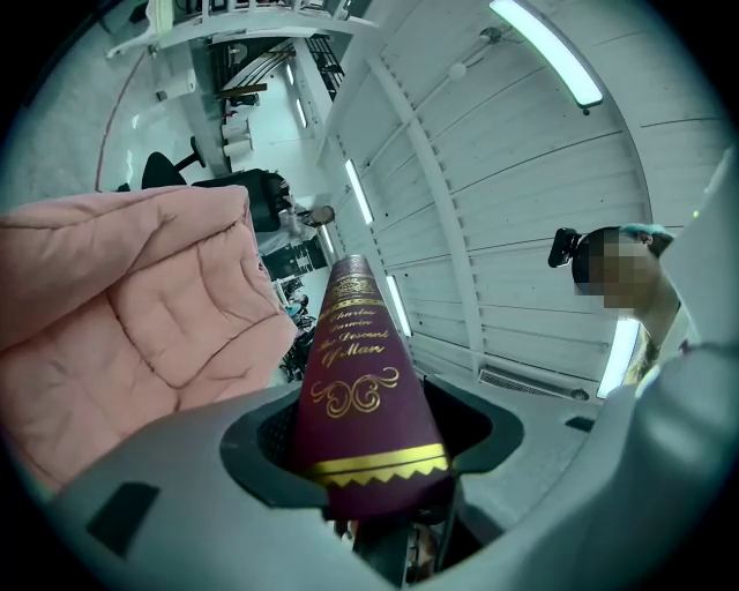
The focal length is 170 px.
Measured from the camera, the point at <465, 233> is 192 cm away.
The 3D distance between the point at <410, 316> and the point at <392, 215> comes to 210 cm.
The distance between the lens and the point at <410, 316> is 368 cm.
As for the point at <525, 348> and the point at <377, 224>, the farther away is the point at <377, 224>.
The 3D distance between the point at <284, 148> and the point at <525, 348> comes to 653 cm.
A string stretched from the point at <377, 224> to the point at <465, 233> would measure 196 cm.
